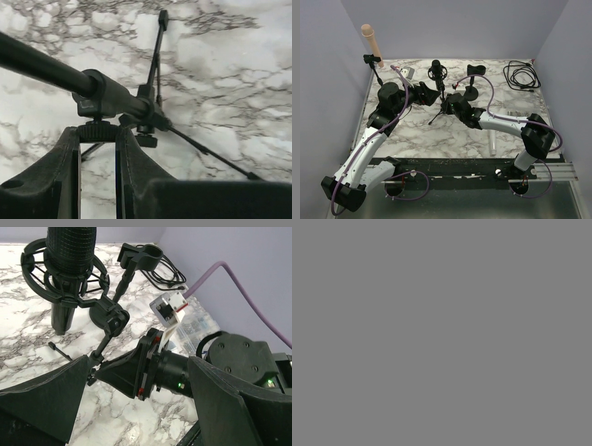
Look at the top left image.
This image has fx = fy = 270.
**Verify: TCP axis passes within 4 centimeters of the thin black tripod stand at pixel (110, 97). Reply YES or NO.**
YES

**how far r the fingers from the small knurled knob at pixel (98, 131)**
1.9 centimeters

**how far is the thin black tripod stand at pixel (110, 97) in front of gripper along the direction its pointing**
0.6 centimeters

